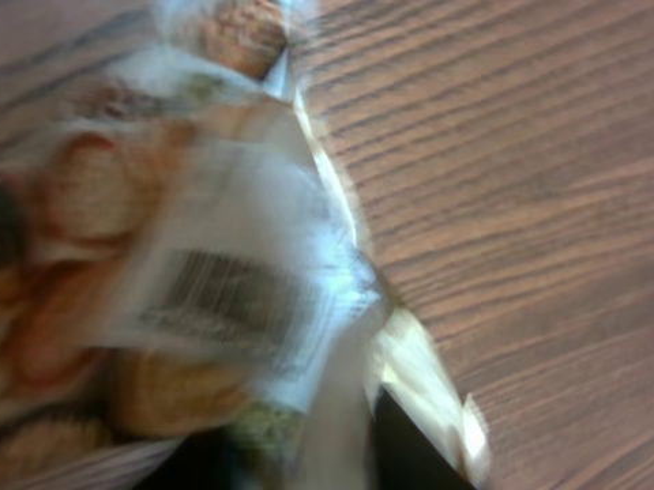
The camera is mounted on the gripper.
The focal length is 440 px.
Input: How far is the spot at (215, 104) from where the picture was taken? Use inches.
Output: about 5.8 inches
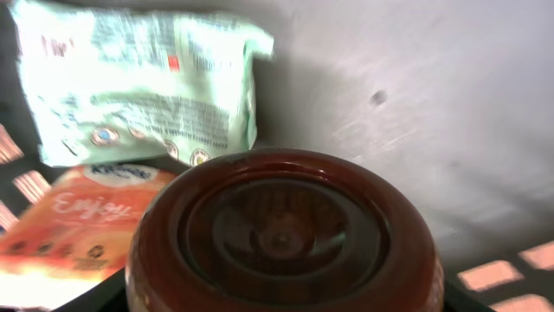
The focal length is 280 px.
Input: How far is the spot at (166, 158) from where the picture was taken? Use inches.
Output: about 6.2 inches
